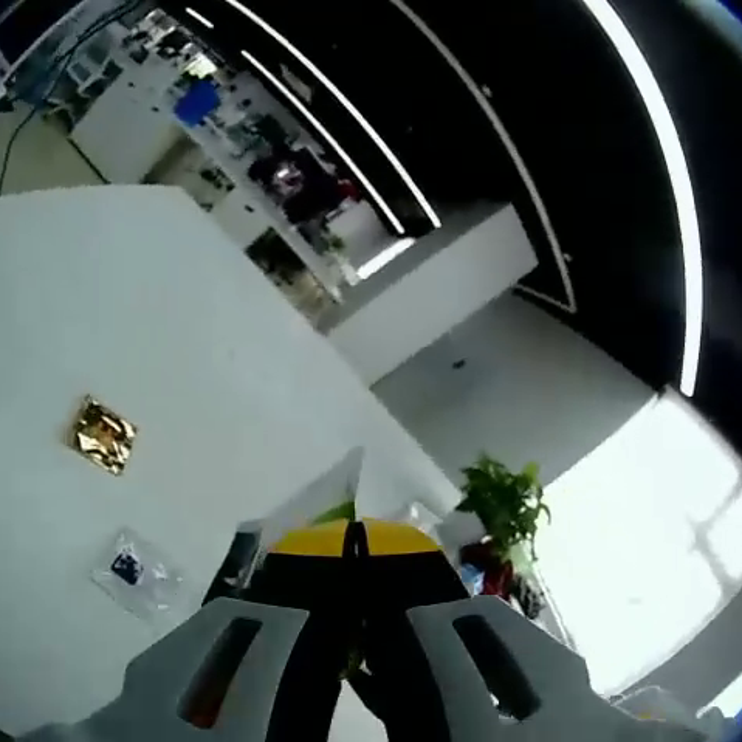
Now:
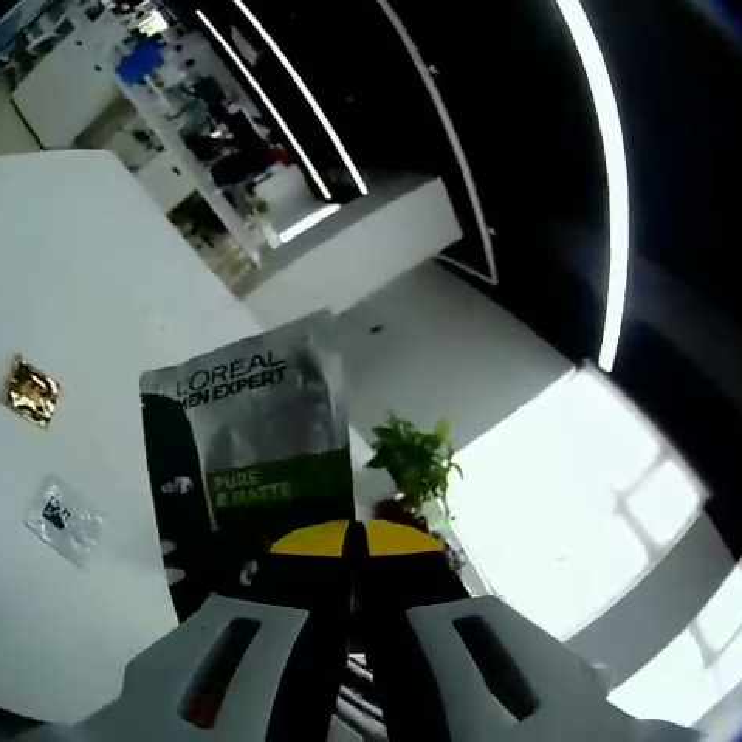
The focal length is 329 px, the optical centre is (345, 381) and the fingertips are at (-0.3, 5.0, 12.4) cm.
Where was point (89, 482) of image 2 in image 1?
[164, 534]
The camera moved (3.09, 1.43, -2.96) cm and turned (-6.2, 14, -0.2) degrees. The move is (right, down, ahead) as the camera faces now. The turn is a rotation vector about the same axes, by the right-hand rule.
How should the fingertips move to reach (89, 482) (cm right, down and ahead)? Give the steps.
Match in image 1: (164, 534)
Lens distortion: too large to triangulate
Estimated depth ≈ 22.9 cm
Right of the camera ≈ -24.3 cm
Down from the camera ≈ 9.5 cm
From the fingertips = (right, down, depth) − fingertips = (-24.3, 9.5, 22.9) − (-0.3, 5.0, 12.4) = (-24.0, 4.5, 10.5) cm
Would closing now pinch that exact spot? no
